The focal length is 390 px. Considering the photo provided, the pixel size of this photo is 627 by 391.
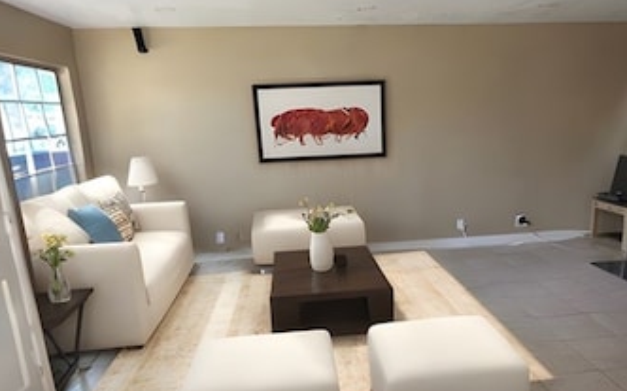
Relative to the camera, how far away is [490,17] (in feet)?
12.4

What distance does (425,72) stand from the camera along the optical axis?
166 inches

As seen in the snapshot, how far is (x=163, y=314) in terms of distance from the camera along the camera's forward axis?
330 cm

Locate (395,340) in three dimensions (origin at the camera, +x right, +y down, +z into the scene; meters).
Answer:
(0.45, 0.72, 2.03)

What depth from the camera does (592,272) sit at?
3.50 metres

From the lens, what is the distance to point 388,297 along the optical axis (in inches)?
109

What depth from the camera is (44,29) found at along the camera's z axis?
11.9 ft

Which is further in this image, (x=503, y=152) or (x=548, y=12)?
(x=503, y=152)

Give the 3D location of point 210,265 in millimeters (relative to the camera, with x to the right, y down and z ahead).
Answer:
(-1026, 694, 4420)

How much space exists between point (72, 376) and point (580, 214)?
205 inches

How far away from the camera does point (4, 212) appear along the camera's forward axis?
7.09 feet

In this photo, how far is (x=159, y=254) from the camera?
3.45 metres

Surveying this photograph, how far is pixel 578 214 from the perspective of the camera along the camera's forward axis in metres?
4.53

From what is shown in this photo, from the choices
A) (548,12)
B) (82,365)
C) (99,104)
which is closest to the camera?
(82,365)

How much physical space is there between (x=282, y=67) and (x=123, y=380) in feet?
10.2

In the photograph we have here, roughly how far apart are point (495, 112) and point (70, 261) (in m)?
4.24

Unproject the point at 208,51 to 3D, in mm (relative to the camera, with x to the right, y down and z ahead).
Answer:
(-1054, -1564, 4185)

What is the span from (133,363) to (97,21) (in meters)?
3.04

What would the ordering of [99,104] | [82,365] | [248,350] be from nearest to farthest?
[248,350]
[82,365]
[99,104]

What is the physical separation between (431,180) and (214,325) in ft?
9.13

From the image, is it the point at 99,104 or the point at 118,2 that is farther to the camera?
the point at 99,104

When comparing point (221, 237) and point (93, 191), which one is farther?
point (221, 237)

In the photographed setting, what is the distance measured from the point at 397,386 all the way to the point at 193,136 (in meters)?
3.45
